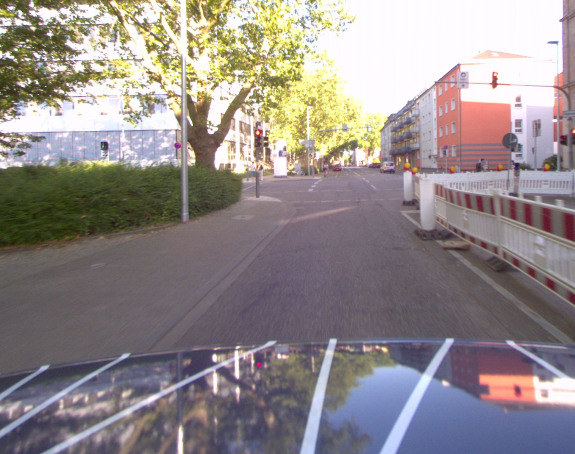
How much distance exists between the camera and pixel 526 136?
33232 millimetres

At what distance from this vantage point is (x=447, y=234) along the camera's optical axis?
6778 millimetres

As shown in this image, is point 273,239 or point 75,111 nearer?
point 273,239

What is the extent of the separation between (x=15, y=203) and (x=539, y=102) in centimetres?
4283

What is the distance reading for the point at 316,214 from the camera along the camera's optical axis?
1159 cm

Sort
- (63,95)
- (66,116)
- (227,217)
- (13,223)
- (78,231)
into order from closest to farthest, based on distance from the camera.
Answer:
1. (13,223)
2. (78,231)
3. (227,217)
4. (63,95)
5. (66,116)

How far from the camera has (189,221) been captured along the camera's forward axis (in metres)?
10.1

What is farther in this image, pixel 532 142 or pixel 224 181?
pixel 532 142

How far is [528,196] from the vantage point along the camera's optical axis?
44.4 feet

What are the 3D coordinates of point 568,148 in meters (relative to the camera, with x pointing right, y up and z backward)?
(17.08, 4.62, -18.32)

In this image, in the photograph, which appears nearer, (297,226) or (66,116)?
(297,226)

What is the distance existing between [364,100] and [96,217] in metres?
40.8

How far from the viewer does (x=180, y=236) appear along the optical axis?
873 centimetres

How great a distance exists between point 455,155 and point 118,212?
38.8m

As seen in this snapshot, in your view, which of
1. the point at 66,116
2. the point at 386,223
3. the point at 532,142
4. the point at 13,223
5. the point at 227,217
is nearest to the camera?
the point at 13,223

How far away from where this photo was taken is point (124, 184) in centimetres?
894

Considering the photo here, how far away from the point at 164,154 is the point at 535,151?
122 ft

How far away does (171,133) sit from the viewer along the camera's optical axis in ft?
121

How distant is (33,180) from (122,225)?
3453mm

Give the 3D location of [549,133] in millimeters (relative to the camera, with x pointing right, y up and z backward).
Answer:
(28474, 9803, -32767)

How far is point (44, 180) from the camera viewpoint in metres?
9.77

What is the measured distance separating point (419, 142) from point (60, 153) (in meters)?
48.0

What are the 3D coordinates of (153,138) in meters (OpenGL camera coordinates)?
(-13.72, 9.42, -37.27)
